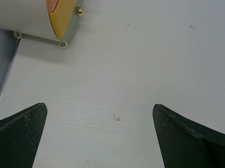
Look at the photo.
- axial distance tip to the cylinder at (15, 4) (millimetres): 209
- the cylinder at (15, 4) lateral side: left
